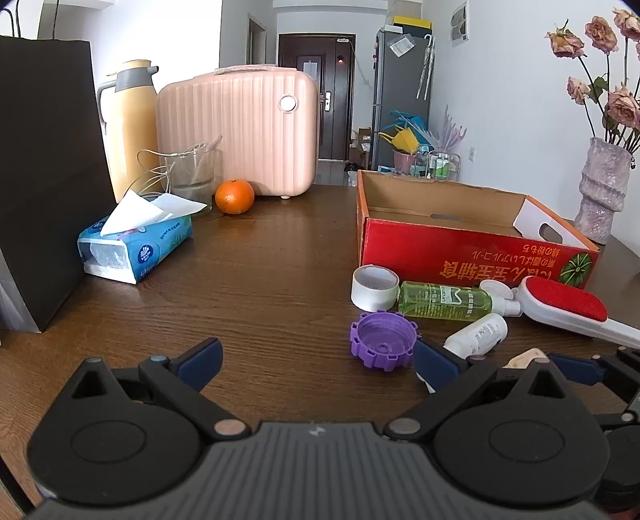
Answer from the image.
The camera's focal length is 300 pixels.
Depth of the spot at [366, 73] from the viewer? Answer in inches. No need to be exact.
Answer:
151
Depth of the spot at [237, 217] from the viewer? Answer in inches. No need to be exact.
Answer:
18
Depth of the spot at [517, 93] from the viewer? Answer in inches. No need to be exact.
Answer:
42
